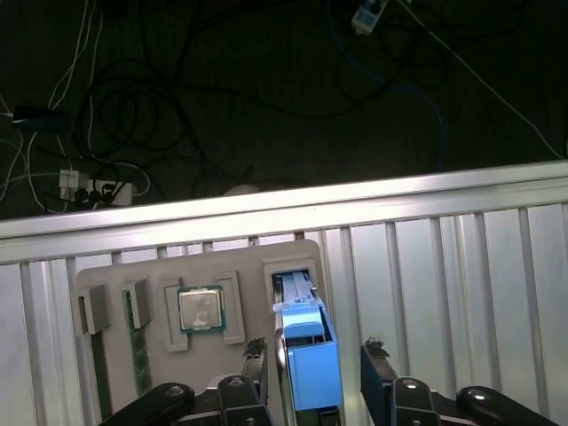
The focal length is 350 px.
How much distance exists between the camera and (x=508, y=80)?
112.4 centimetres

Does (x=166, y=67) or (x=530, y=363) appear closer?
(x=530, y=363)

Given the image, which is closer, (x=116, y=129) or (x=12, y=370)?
(x=12, y=370)

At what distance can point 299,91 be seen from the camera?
1106 millimetres

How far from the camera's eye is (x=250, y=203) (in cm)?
30.1

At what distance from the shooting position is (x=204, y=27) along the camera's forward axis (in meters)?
1.094

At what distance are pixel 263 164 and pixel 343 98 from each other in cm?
33.0

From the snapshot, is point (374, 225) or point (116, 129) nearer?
point (374, 225)

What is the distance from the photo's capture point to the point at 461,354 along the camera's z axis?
0.304 m

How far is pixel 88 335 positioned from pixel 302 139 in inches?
36.37

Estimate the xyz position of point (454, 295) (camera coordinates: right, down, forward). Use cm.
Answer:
(14.9, 6.9, 30.4)

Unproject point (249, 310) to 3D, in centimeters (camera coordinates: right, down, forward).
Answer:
(-2.8, 7.7, 29.3)

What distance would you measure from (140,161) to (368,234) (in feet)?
3.228

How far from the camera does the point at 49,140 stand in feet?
3.665

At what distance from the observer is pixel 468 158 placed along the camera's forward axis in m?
1.126

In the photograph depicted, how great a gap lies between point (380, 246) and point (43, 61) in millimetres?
1286

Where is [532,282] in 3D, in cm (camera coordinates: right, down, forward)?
(21.8, 5.8, 30.5)

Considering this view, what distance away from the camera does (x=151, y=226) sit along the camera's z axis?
11.83 inches

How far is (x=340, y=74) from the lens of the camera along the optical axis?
1.108 meters

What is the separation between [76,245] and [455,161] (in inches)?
44.23

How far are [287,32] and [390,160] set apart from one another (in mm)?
518
